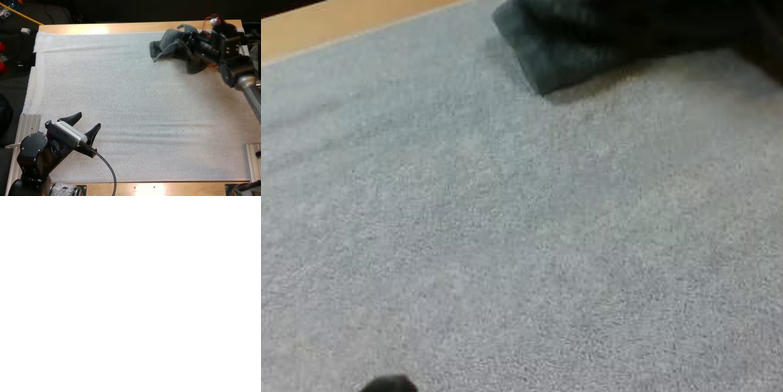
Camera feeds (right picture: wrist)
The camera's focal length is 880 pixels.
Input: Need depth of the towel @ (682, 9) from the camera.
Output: About 585 mm
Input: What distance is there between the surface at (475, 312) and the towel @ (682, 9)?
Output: About 256 mm
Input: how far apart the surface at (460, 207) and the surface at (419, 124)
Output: About 82 mm
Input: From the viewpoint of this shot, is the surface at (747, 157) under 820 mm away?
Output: Yes
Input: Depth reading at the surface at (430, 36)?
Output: About 652 mm
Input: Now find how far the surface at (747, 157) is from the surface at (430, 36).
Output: About 250 mm
